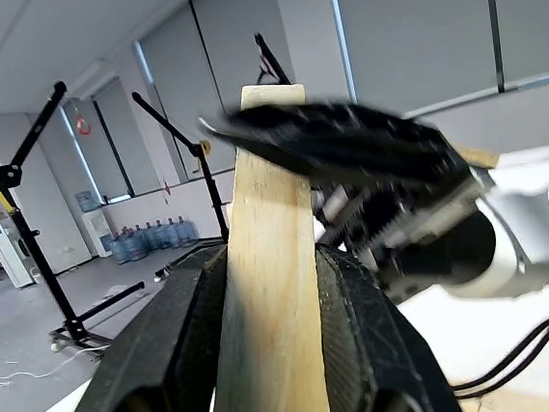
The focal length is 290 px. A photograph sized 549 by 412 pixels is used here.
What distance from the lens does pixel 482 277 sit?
164 mm

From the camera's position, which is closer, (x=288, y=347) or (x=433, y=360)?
(x=433, y=360)

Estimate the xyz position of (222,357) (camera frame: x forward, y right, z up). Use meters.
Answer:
(0.075, -0.014, -0.040)

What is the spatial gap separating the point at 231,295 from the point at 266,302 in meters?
0.01

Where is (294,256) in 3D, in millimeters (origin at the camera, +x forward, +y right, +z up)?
(90, 6, -16)

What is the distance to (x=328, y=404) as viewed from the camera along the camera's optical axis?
69 mm

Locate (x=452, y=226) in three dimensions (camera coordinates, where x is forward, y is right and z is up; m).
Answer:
(0.154, 0.094, -0.011)

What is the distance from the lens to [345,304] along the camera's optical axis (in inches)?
2.51

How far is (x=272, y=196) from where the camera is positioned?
0.334 feet

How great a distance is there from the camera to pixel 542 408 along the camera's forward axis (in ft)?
0.67

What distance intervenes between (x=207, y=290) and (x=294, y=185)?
4.9 cm

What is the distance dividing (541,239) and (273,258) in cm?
17.0

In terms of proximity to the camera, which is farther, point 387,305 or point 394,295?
point 394,295

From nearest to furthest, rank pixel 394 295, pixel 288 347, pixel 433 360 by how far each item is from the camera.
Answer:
pixel 433 360, pixel 288 347, pixel 394 295

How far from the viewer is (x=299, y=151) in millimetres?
106

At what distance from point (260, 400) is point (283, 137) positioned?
3.24 inches

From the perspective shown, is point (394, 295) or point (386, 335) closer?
point (386, 335)

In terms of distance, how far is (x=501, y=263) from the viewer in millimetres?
162

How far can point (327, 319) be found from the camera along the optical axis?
0.242 feet

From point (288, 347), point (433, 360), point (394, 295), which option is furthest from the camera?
point (394, 295)

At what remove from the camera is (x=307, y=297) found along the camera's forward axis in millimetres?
82
